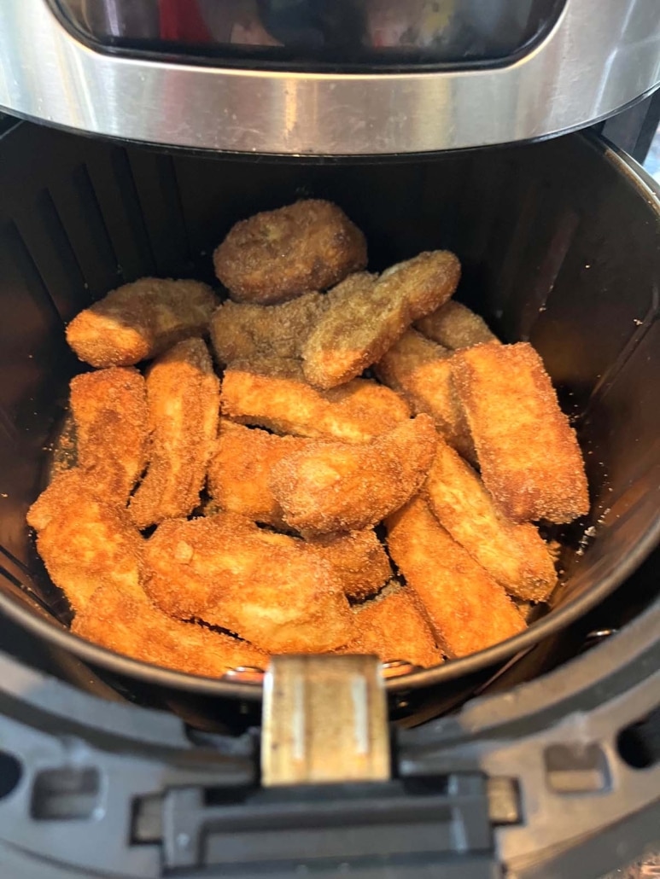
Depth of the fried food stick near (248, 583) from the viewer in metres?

0.331 m

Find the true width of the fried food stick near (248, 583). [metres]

0.034 m

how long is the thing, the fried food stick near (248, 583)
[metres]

0.070 m

